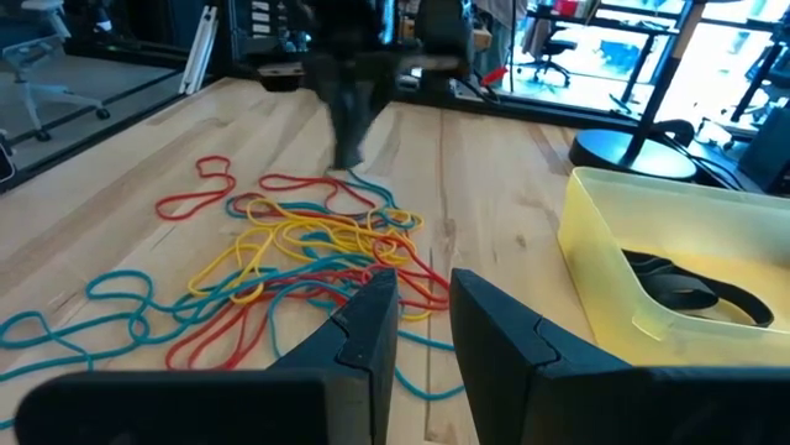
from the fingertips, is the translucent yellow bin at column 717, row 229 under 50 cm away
yes

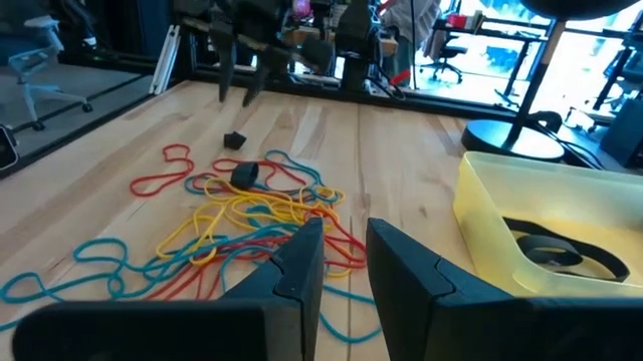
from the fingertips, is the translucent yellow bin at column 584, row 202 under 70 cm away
yes

